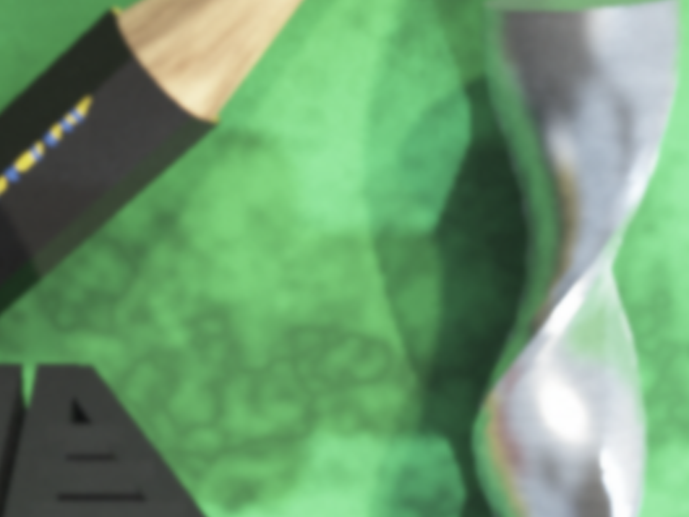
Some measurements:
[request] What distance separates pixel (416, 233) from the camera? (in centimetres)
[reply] 10.4
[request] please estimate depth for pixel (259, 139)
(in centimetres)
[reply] 10.1
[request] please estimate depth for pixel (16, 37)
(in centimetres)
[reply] 9.6
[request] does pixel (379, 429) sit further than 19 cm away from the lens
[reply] no
